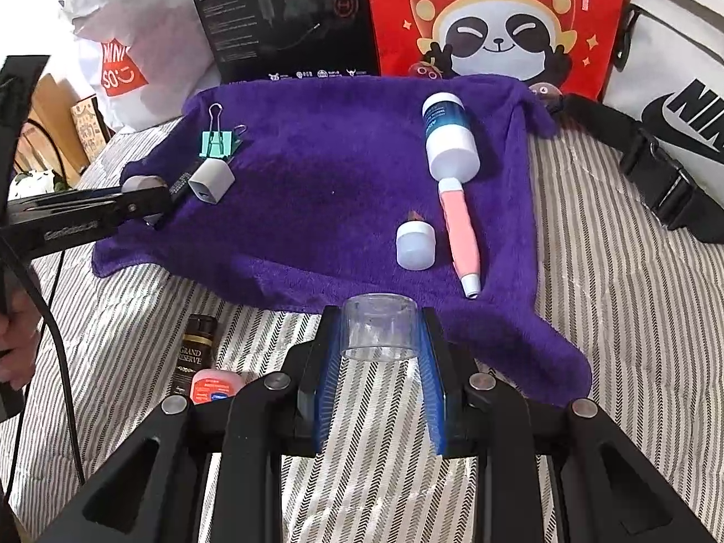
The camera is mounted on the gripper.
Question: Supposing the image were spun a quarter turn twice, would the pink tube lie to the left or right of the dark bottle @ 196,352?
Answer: left

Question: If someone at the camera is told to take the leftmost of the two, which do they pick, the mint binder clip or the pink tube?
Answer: the mint binder clip

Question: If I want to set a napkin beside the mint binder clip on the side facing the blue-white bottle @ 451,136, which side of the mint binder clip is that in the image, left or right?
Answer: right

